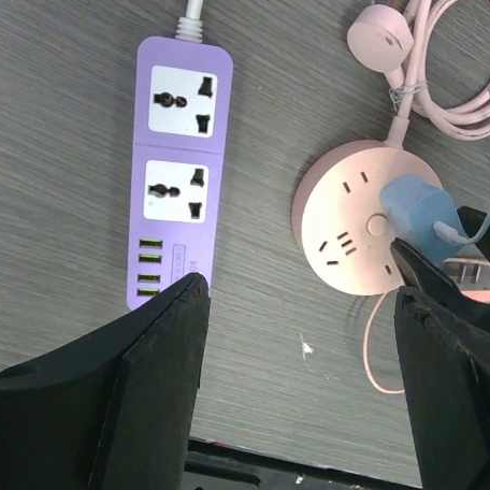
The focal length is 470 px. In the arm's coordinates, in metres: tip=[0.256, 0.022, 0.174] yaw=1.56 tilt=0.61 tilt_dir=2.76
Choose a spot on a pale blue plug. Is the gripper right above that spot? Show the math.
Pale blue plug: pixel (417, 204)
Going straight down, the gripper lands at: (243, 186)
Gap right in the image ≈ 0.088 m
Gap up in the image ≈ 0.000 m
Image right, in the arm's axes = (cos(yaw), sin(yaw)) = (cos(1.56), sin(1.56)) = (0.011, 1.000)
Image up, in the arm's axes = (-sin(yaw), cos(yaw)) = (-1.000, 0.011)
Move = gap right × image right + gap up × image up = 0.088 × (0.011, 1.000) + 0.000 × (-1.000, 0.011) = (0.001, 0.088) m
Goal = tip + move = (0.256, 0.022) + (0.001, 0.088) = (0.257, 0.110) m
Distance to move = √(0.001² + 0.088²) = 0.088 m
Lined up (within 0.02 m)? 0.088 ≥ 0.02, so no
